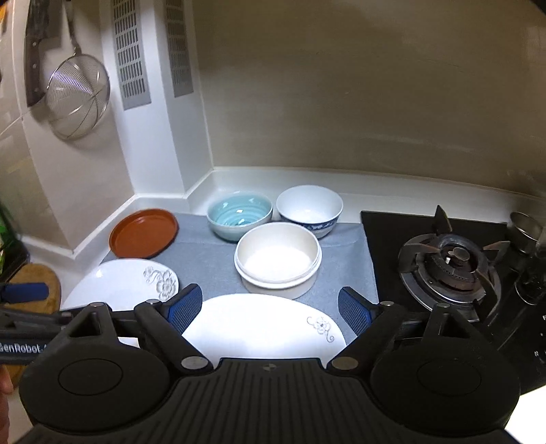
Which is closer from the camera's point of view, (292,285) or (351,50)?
(292,285)

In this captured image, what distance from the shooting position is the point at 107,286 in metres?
0.368

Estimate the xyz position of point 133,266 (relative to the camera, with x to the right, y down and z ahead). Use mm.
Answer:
(-238, 64, 391)

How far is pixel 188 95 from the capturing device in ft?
1.584

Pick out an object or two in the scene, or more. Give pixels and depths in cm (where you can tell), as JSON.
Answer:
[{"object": "smaller floral plate", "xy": [262, 328], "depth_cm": 30.2}, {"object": "gas burner", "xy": [450, 263], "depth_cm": 33.3}, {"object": "wire strainer", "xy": [76, 95]}]

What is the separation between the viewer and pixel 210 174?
62.4cm

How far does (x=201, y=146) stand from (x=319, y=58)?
34.0 centimetres

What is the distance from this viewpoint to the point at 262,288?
33.4 cm

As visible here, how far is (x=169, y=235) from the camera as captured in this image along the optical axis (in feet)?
1.576

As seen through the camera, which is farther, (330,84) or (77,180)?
(330,84)

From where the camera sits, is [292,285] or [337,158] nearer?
[292,285]

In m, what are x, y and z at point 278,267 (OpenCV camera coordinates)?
(0.012, 0.059, 0.402)

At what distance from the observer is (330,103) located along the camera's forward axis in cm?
49.5

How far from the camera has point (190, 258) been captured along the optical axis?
17.13 inches

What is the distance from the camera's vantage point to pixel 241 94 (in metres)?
0.521

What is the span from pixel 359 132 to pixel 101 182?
57.3 cm

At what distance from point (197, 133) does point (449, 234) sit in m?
0.568

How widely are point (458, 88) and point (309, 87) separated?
353 mm
